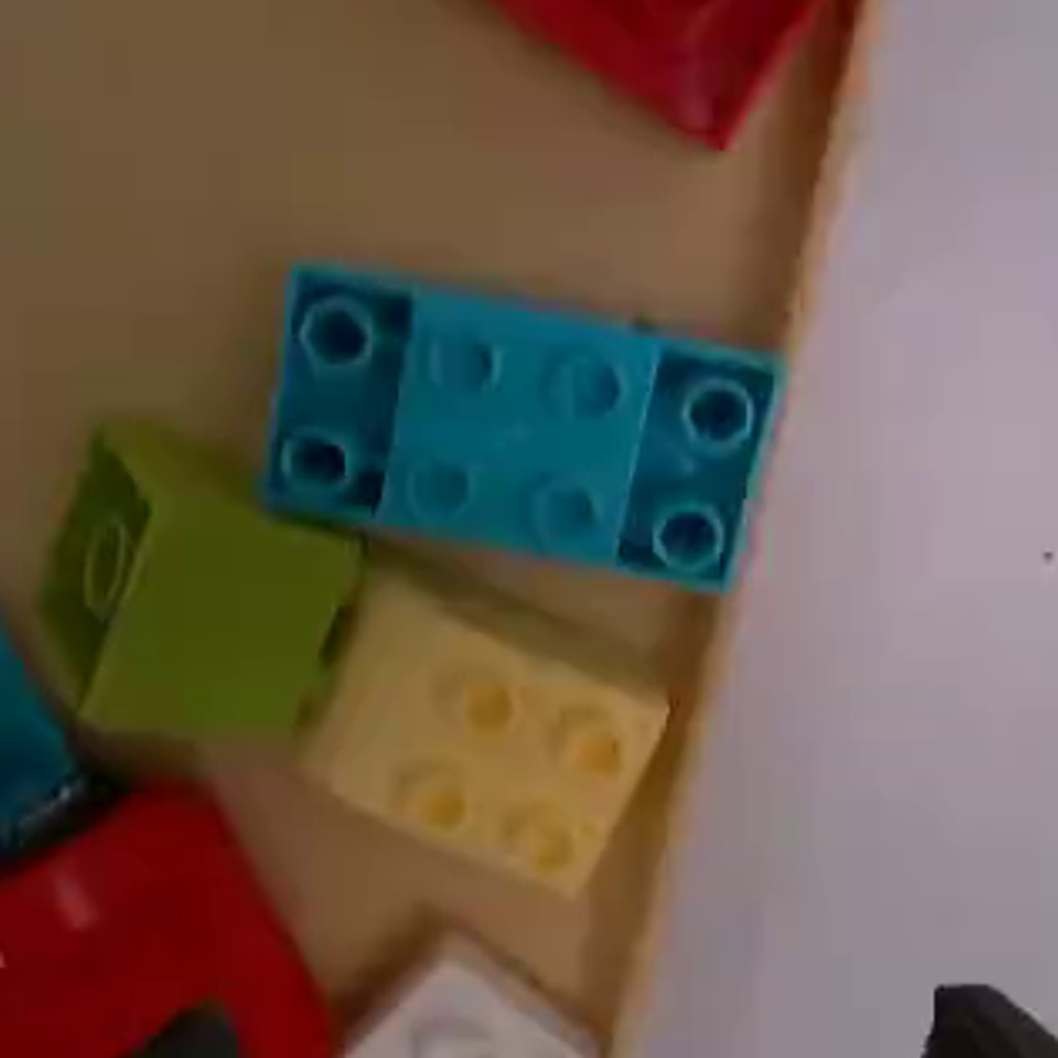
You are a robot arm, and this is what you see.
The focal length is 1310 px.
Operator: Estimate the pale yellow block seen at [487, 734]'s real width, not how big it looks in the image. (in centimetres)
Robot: Around 4.5 cm.
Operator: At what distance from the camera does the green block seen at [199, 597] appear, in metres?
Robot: Around 0.169 m.
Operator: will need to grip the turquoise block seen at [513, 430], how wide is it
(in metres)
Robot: Around 0.032 m.
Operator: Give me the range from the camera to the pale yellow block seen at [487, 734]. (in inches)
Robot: Around 7.2 in.
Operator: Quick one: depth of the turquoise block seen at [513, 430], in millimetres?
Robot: Around 168 mm.
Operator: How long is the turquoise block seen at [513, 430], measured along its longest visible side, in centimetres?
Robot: Around 6.4 cm.
